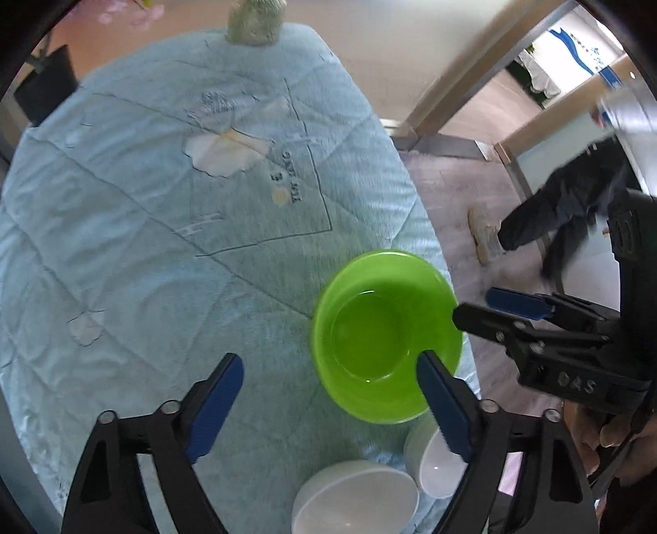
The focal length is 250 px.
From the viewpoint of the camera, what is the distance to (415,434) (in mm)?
188

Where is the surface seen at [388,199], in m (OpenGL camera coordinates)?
(0.059, 0.083, -0.234)

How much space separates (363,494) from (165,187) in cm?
31.2

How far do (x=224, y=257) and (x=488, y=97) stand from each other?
8.845ft

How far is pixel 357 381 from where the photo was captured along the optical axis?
196mm

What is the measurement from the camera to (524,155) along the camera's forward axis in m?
1.14

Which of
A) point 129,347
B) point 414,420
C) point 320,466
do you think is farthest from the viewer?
point 414,420

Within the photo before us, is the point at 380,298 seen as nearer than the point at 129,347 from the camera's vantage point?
No

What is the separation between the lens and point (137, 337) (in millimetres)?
149

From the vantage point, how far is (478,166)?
3.647 feet

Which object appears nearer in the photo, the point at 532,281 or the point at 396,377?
the point at 396,377

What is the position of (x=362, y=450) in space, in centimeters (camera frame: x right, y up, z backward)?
(2.9, -14.4, -18.3)

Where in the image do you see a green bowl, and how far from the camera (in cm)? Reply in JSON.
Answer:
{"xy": [386, 336], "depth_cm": 20.9}

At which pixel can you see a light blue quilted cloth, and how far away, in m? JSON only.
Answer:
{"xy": [164, 229], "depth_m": 0.168}

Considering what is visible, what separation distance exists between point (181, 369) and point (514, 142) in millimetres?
1947

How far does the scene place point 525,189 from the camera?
121.9cm

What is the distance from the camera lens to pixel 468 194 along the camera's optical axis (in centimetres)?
102.3

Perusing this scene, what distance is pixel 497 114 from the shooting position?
4.775 feet

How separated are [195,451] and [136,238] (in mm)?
175
